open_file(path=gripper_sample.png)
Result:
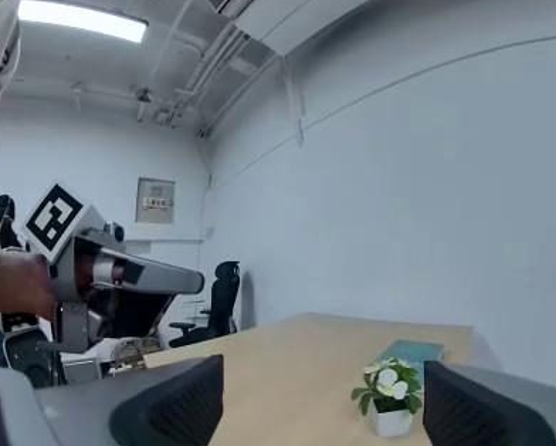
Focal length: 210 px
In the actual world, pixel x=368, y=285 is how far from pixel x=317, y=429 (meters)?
~0.90 metres
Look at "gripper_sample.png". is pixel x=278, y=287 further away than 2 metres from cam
nope
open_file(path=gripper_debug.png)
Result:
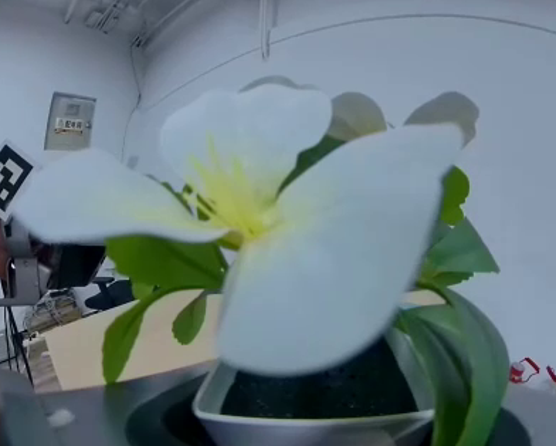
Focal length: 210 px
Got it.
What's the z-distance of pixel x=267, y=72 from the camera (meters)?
~1.21 metres
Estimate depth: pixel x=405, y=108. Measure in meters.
~0.81 metres
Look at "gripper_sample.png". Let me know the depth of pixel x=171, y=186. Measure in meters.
~2.69 metres
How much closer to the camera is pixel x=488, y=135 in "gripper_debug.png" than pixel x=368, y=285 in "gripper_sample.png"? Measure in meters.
0.45 metres
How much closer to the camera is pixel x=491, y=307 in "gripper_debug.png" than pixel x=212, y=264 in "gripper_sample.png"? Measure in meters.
2.07 metres
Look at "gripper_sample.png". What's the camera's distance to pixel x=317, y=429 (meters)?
~0.28 metres
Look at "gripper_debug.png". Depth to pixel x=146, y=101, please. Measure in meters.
~2.01 metres
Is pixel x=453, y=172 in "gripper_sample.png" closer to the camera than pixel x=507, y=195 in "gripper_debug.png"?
nope
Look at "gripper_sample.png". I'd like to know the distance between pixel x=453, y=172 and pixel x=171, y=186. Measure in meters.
~2.86 metres
